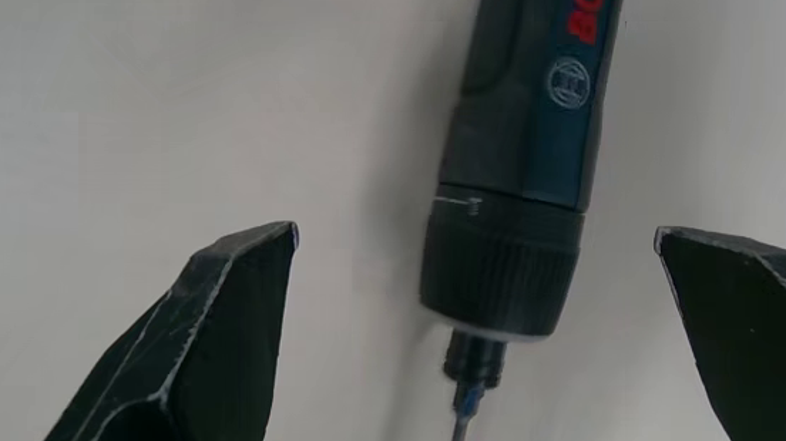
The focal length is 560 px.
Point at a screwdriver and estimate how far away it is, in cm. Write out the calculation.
Location: (544, 96)
Endpoints: (443, 153), (591, 184)
Span in pixels = √((591 − 443)² + (184 − 153)²) = 151 px
Actual span ≈ 3.3 cm
Depth = focal length × actual span / span in pixels = 560 × 3.3 / 151 = 12.2 cm
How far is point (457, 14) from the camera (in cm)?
14.1
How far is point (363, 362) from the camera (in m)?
0.14
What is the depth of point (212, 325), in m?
0.07
